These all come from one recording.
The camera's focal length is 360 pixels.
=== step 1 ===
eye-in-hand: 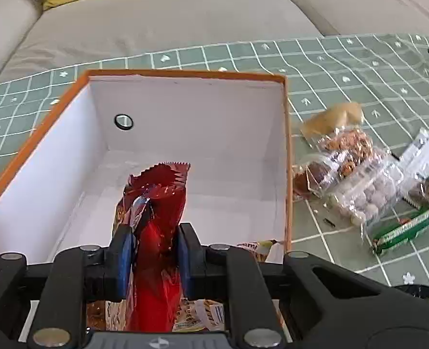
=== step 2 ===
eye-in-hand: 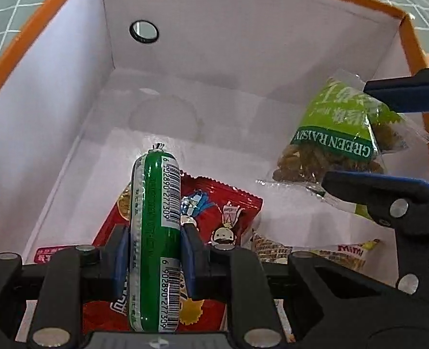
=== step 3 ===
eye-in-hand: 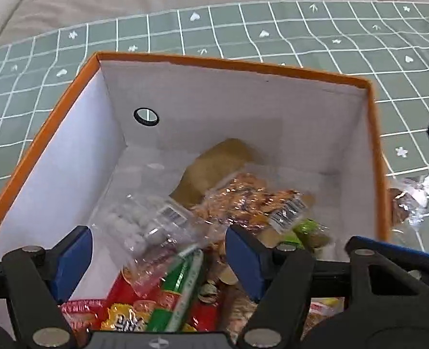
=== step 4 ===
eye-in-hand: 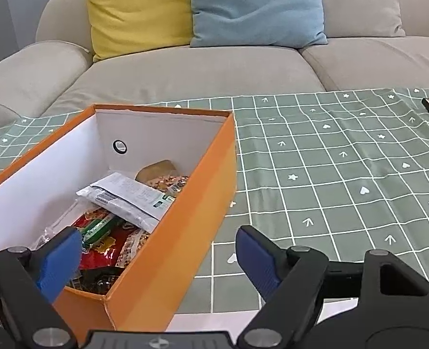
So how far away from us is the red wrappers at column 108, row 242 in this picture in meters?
I'd estimate 0.383 meters.
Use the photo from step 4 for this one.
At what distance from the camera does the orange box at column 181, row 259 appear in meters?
The orange box at column 181, row 259 sits about 0.328 meters away.
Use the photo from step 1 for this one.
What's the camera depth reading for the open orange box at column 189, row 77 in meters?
I'd estimate 0.354 meters.
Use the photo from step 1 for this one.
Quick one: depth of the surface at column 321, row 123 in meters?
Close to 0.435 meters.
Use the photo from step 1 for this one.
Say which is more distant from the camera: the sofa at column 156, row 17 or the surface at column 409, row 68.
My answer is the sofa at column 156, row 17.
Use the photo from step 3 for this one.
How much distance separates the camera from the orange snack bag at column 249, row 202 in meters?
Close to 0.258 meters.
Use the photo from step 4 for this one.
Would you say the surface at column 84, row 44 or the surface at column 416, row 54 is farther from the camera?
The surface at column 84, row 44, I'd say.
